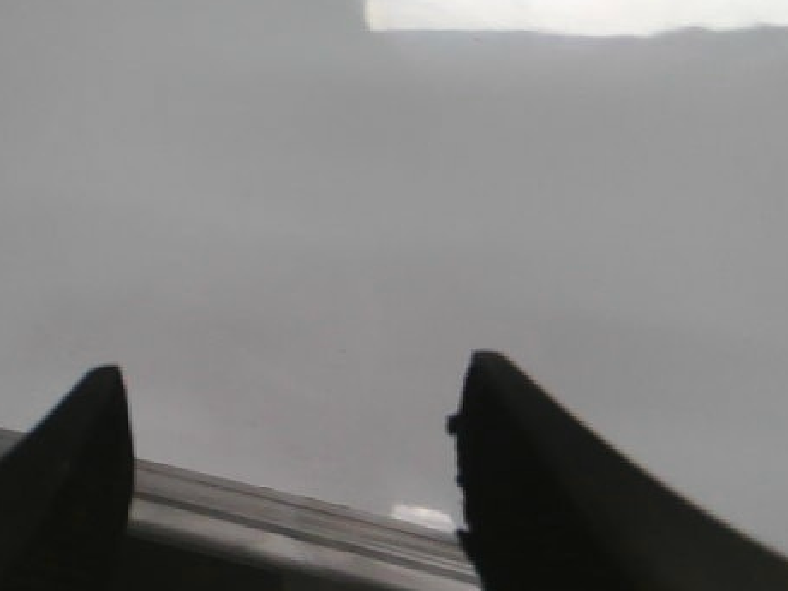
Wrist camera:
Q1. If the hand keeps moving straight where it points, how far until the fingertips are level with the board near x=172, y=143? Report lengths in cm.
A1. 18.2 centimetres

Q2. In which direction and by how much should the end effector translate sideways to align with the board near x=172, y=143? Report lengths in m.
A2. left by 0.042 metres

